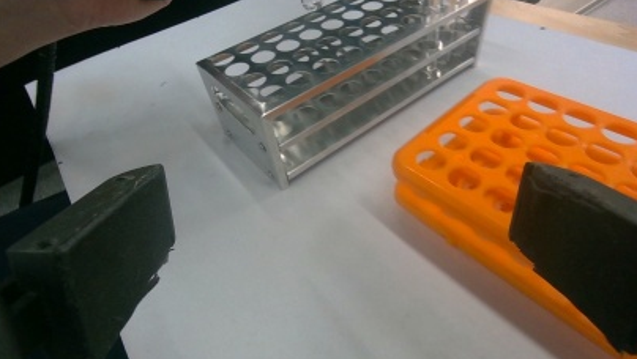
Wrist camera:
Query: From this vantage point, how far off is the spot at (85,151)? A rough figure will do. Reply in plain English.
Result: The distance from the camera to the spot at (85,151) is 33 cm.
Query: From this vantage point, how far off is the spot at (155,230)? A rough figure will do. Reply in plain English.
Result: The distance from the camera to the spot at (155,230) is 8 cm.
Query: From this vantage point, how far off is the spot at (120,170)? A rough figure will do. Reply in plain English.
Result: The distance from the camera to the spot at (120,170) is 30 cm.
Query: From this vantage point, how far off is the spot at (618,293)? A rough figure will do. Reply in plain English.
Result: The distance from the camera to the spot at (618,293) is 6 cm.
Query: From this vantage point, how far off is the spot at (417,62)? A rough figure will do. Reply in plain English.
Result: The distance from the camera to the spot at (417,62) is 29 cm.
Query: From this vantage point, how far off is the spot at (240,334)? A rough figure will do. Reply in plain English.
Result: The distance from the camera to the spot at (240,334) is 20 cm.
